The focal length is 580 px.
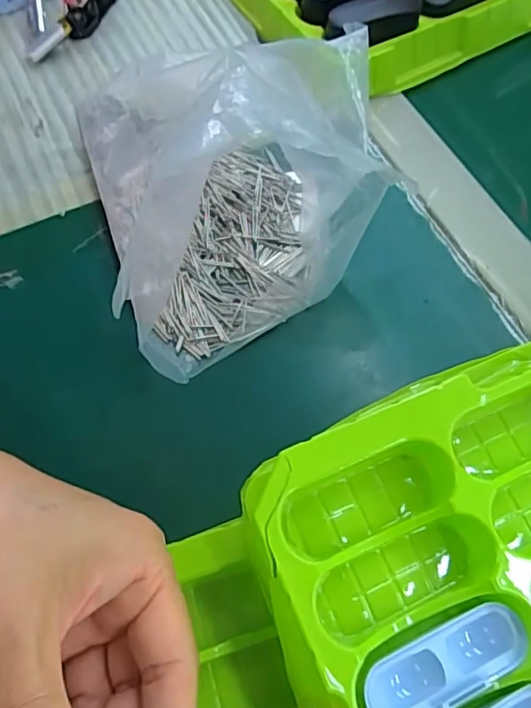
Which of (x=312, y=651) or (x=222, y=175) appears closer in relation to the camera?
(x=312, y=651)

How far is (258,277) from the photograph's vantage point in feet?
1.063

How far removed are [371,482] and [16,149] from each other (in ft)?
0.965

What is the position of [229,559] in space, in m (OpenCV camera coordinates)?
(-0.015, 0.084, 0.237)

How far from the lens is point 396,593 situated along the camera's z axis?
229 mm

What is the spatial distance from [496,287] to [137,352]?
20.1 centimetres

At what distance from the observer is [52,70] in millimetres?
391

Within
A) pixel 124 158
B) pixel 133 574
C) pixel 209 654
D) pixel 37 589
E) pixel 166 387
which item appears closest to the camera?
pixel 37 589

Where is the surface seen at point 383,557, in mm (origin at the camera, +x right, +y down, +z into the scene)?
(48, 83, 233)

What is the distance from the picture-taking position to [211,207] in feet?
1.103

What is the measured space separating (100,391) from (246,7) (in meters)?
0.294

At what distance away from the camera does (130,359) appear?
0.298 meters

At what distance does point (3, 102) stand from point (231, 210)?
174mm

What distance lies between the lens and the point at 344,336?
31.1 cm

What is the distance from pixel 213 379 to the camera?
29.6 centimetres

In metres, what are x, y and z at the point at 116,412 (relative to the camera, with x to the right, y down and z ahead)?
(-0.075, 0.030, 0.295)

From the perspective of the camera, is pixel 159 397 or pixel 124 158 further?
pixel 124 158

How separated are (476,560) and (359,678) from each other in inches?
2.69

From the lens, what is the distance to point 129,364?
29.8 cm

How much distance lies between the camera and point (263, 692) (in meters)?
0.237

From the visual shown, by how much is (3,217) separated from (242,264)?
145 mm

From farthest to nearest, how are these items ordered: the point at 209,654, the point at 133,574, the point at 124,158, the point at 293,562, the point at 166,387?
1. the point at 124,158
2. the point at 166,387
3. the point at 209,654
4. the point at 293,562
5. the point at 133,574

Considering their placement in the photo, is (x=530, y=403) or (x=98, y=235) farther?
(x=98, y=235)
